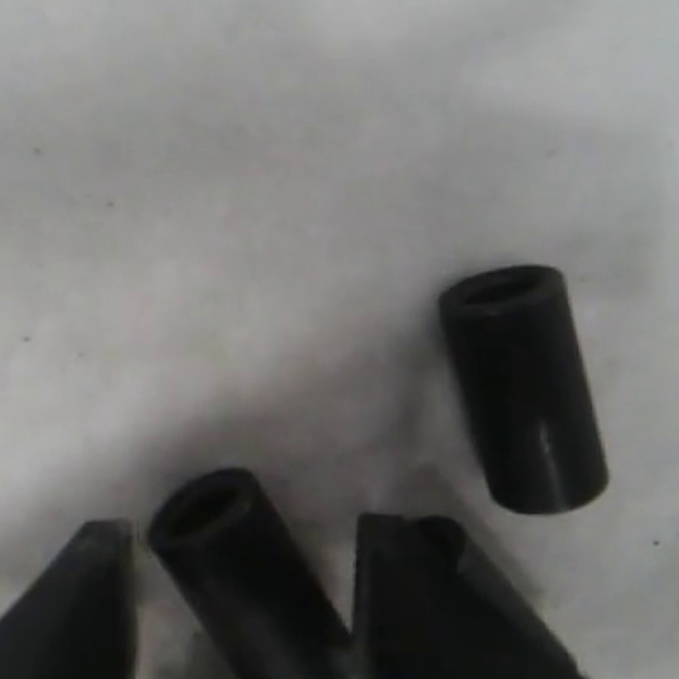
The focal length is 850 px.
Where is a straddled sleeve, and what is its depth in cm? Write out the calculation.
Location: (249, 591)
Opposite edges: (203, 629), (306, 562)
Size in pixels = √((306 - 203)² + (629 - 562)²) = 123 px
Physical size ≈ 1.8 cm
Distance from the camera = focal length · physical size / size in pixels = 850 · 1.8 / 123 = 12.4 cm
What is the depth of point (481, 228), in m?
0.136
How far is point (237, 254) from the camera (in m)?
0.127
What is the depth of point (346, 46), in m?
0.124
